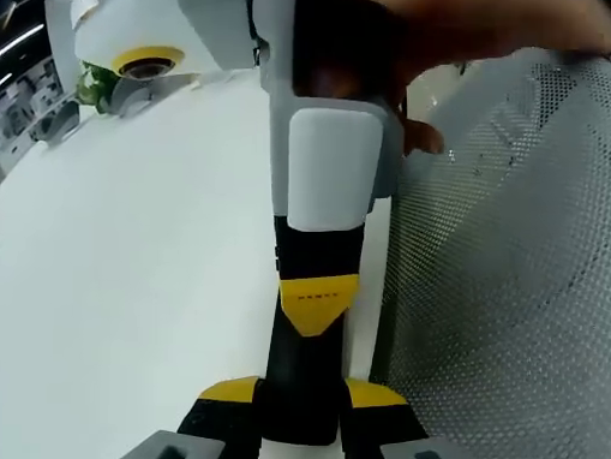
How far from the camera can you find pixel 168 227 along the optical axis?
0.185 meters

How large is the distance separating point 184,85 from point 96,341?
530 mm

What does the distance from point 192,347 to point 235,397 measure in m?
0.073

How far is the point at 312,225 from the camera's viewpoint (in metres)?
0.063

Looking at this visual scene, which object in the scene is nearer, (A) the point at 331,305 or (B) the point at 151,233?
(A) the point at 331,305

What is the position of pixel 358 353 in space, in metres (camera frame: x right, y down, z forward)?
(0.029, 0.067, 0.123)

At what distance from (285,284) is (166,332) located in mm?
105

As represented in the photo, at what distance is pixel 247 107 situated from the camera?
0.328 meters

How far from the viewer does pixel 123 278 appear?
154mm

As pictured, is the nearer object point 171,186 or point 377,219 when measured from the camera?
point 377,219

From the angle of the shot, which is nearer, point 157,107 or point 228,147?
point 228,147

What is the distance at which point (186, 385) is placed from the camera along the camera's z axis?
0.364 feet

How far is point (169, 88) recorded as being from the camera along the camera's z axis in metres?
0.454

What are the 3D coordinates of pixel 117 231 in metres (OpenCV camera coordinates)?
(-0.171, -0.002, 0.184)

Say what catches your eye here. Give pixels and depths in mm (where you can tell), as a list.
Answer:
- mesh basket (531, 304)
- black remote (301, 381): 103 mm
- white table (111, 293): 145 mm

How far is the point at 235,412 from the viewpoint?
0.059 m

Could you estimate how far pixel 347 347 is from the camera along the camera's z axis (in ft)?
0.415

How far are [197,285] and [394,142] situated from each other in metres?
0.143
